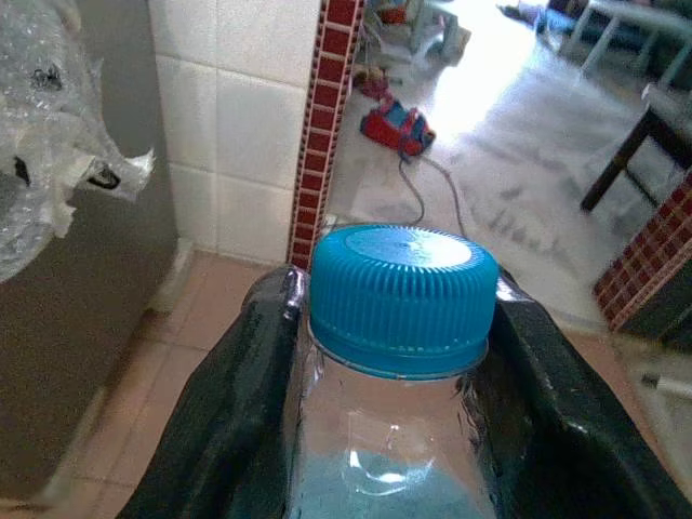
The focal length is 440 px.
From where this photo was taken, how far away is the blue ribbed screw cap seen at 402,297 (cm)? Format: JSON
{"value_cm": 6.1}
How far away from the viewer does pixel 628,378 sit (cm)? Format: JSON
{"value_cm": 105.5}
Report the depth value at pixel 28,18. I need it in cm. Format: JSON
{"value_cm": 35.3}
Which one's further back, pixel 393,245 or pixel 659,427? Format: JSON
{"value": "pixel 659,427"}
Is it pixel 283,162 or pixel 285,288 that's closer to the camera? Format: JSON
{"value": "pixel 285,288"}
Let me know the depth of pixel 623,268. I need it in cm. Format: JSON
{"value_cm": 115.6}
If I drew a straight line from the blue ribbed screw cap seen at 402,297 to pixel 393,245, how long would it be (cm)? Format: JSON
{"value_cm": 1.2}
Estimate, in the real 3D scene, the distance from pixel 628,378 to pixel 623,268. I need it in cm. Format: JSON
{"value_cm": 29.1}
